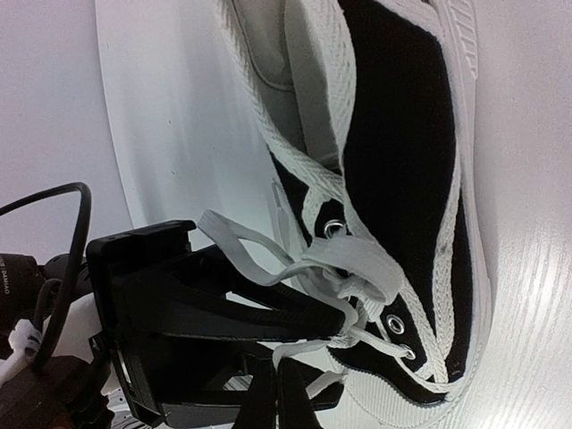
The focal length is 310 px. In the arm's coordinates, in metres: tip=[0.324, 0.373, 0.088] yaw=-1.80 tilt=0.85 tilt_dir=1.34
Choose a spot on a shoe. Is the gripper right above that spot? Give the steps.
Shoe: pixel (402, 135)
Spot straight below the gripper: (361, 305)
Gap right in the picture ≈ 0.014 m
Gap up in the picture ≈ 0.075 m
Picture right, in the arm's axes = (cos(yaw), sin(yaw)) = (cos(-1.80), sin(-1.80)) = (-0.227, -0.974)
Picture up, in the arm's axes = (-sin(yaw), cos(yaw)) = (0.974, -0.227)
Move = gap right × picture right + gap up × picture up = 0.014 × (-0.227, -0.974) + 0.075 × (0.974, -0.227) = (0.070, -0.031) m
New position = tip + move = (0.324, 0.373) + (0.070, -0.031) = (0.394, 0.342) m
Length of the move = √(0.070² + (-0.031)²) = 0.077 m
Lined up (within 0.02 m)? 0.077 ≥ 0.02, so no
